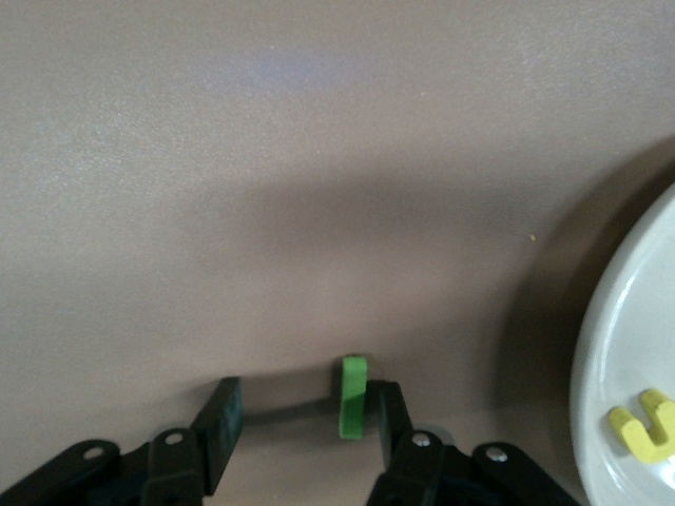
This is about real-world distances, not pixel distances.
### Report the point-to-point distance between pixel (169,123) and pixel (564,75).
5.3 inches

### Can you tell me whether pixel (169,123) or pixel (554,372) is closer to the camera?
pixel (169,123)

### Find the depth of pixel (564,75).
5.5 inches

### Give me the range from the camera to pixel (409,100).
5.4 inches

### Let me check the distance from pixel (554,372) to pixel (639,390).
1.3 inches

### how far pixel (246,109) from pixel (456,156)
2.9 inches

### From where this photo was taken, how far away is pixel (639,390)?
6.1 inches

### What's the camera's distance to pixel (456,156)?
5.6 inches

